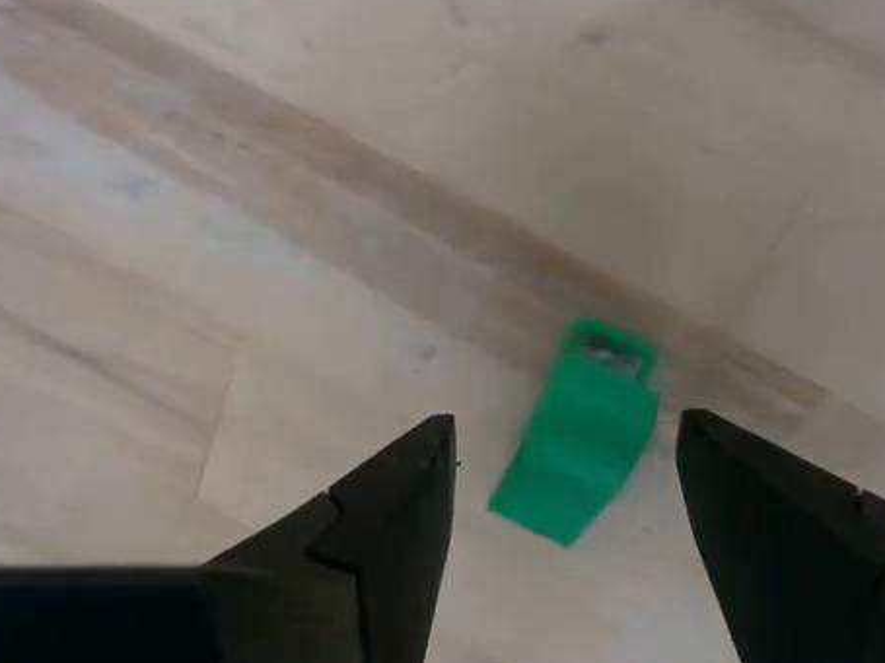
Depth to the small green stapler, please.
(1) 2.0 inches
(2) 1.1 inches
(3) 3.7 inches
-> (3)
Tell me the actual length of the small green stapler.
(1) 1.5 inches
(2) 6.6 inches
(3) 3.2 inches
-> (1)
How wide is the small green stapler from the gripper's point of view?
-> 0.7 inches
